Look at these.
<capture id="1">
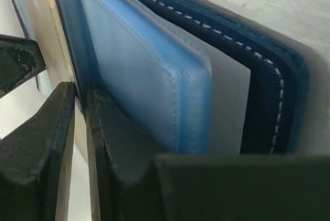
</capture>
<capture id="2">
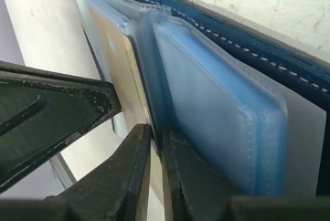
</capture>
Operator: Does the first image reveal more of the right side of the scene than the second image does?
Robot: Yes
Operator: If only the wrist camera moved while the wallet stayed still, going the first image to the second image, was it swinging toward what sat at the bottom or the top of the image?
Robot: The top
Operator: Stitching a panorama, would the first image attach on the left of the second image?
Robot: No
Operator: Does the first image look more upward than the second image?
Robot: No
